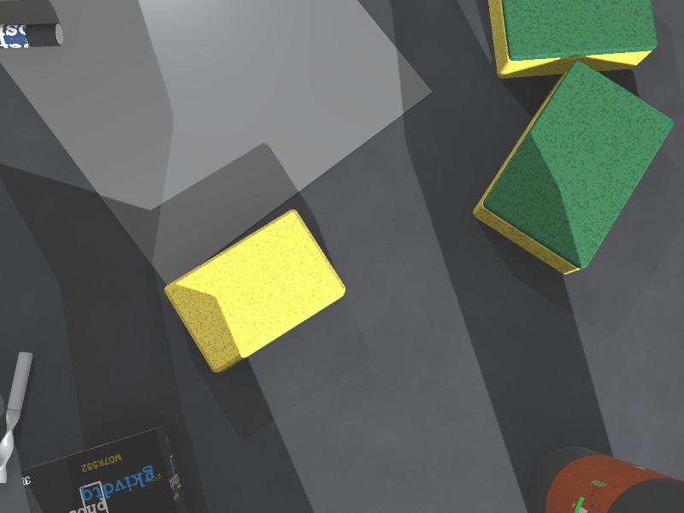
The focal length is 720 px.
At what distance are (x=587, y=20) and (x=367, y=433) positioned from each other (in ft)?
0.932

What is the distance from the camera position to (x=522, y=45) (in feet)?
1.419

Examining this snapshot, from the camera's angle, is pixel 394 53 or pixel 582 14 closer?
pixel 582 14

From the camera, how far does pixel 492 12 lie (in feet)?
1.522

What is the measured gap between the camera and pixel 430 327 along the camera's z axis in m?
0.441

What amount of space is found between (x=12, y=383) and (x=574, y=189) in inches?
13.92

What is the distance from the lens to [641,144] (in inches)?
16.79

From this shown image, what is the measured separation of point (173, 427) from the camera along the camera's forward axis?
42.8 cm

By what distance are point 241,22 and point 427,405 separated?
27.1cm

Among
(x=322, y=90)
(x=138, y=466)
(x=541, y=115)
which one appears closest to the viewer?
(x=138, y=466)

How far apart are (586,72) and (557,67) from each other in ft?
0.085

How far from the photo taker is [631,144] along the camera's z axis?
0.426 metres

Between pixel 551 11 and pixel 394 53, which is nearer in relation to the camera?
pixel 551 11

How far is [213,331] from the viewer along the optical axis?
1.329ft

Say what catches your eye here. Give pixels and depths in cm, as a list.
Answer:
- sponge (574, 168): 42.3 cm

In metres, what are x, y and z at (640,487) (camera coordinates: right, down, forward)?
(0.130, 0.101, 0.313)

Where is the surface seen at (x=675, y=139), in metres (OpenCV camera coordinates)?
(0.216, -0.076, 0.463)

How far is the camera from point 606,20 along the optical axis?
43.6cm
